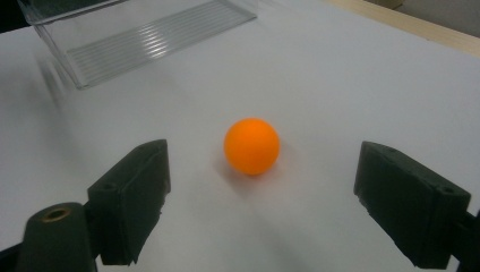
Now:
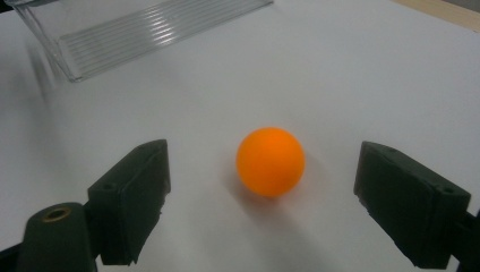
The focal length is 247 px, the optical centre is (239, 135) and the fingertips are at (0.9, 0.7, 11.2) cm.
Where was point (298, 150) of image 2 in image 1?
[274, 136]
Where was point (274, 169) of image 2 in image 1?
[255, 151]
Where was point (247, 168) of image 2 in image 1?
[233, 153]
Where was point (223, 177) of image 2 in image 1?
[214, 162]
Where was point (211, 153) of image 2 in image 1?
[203, 145]
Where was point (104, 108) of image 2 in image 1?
[109, 110]
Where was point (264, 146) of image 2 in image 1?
[247, 134]
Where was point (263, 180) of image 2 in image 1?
[247, 161]
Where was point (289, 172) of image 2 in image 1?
[268, 154]
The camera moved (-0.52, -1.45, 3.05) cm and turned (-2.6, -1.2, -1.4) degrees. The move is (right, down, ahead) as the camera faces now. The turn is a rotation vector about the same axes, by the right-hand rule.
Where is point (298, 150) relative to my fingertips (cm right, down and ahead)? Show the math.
Same point in image 1: (274, 136)
Lens distortion: small
Corrected for the turn = (274, 136) rotated by (2.6, 1.2, 1.4) degrees = (279, 126)
Shift in y = 126 - 150 = -24 px
Pixels from centre = 126 - 135 = -9 px
Depth = (focal length · move down - pixels from centre · move ahead) / shift = (247 · (-1.45) - (-9) · 3.05) / (-24) = (-358.15 - (-27.45)) / (-24) = -330.7 / (-24) = 13.8 cm
Right of the camera = (x - centre x) · depth / focal length = (298 - 239) · 13.8 / 247 = 3.3 cm
Down from the camera = (y - centre y) · depth / focal length = (150 - 135) · 13.8 / 247 = 0.8 cm
Offset = (right, down, depth) - fingertips = (3.3, 0.8, 13.8) - (0.9, 0.7, 11.2) = (2.4, 0.1, 2.6) cm
Between the fingers? no
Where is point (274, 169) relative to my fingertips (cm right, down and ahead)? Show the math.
Same point in image 1: (255, 151)
Lens distortion: small
Corrected for the turn = (255, 151) rotated by (2.6, 1.2, 1.4) degrees = (260, 140)
Shift in y = 140 - 169 = -29 px
Pixels from centre = 140 - 135 = 5 px
Depth = (focal length · move down - pixels from centre · move ahead) / shift = (247 · (-1.45) - 5 · 3.05) / (-29) = (-358.15 - 15.25) / (-29) = -373.4 / (-29) = 12.9 cm
Right of the camera = (x - centre x) · depth / focal length = (274 - 239) · 12.9 / 247 = 1.8 cm
Down from the camera = (y - centre y) · depth / focal length = (169 - 135) · 12.9 / 247 = 1.8 cm
Offset = (right, down, depth) - fingertips = (1.8, 1.8, 12.9) - (0.9, 0.7, 11.2) = (0.9, 1.1, 1.7) cm
Between the fingers? maybe
